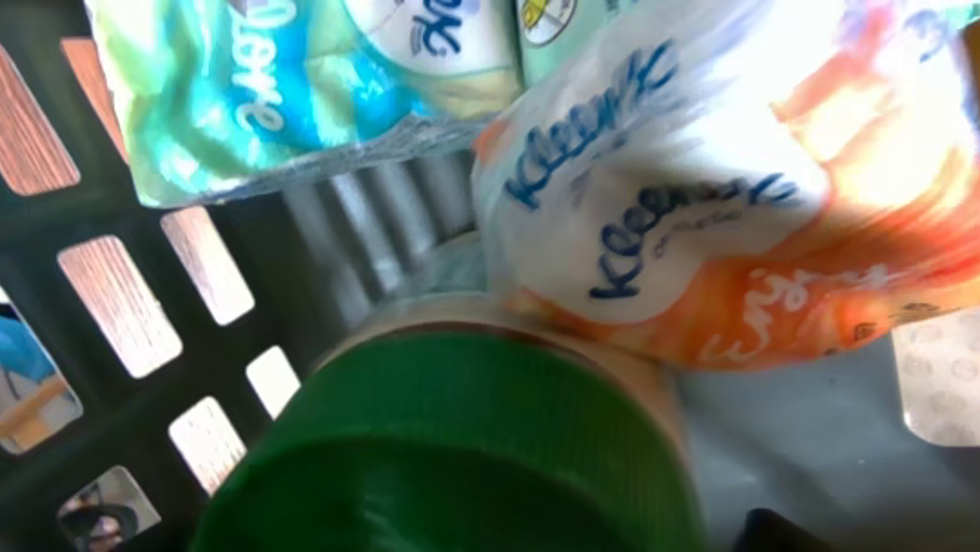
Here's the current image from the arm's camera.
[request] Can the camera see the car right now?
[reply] No
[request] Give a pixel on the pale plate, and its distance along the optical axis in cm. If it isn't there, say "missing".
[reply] missing
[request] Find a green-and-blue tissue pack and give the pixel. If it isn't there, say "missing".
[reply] (302, 73)
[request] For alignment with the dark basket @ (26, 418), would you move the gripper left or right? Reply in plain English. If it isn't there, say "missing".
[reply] In this image, the dark basket @ (26, 418) sits on the gripper's left.
